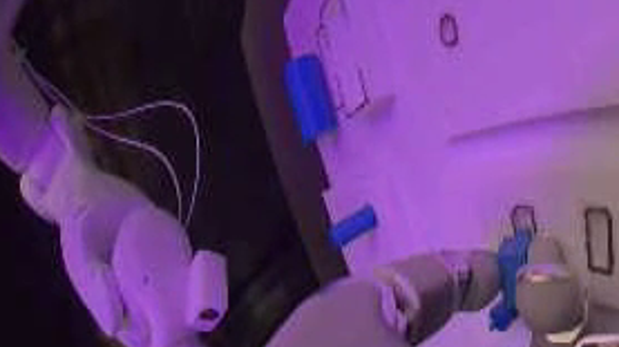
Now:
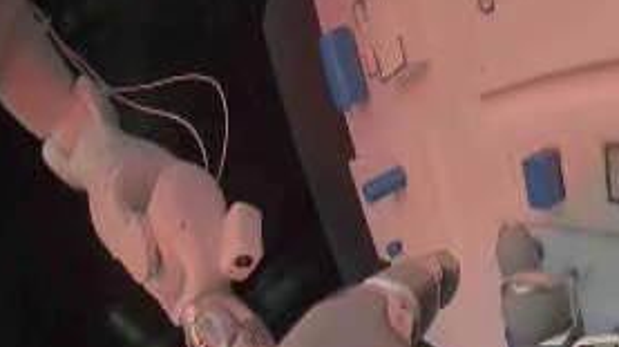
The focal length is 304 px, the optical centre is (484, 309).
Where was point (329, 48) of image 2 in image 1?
[297, 74]
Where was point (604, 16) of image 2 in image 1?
[586, 55]
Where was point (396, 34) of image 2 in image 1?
[357, 69]
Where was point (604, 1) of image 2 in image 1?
[586, 36]
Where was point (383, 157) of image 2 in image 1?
[353, 195]
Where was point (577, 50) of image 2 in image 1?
[553, 95]
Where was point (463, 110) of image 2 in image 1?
[430, 155]
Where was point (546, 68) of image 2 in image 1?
[517, 115]
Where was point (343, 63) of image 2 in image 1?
[308, 95]
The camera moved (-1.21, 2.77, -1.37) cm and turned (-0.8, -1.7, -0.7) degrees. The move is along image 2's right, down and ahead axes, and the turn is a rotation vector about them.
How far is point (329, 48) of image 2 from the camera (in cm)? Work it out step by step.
In image 1: (297, 74)
Lens distortion: too large to triangulate
Estimated depth ≈ 20.8 cm
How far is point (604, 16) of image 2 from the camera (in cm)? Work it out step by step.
In image 1: (586, 55)
Lens distortion: too large to triangulate
Estimated depth ≈ 10.0 cm
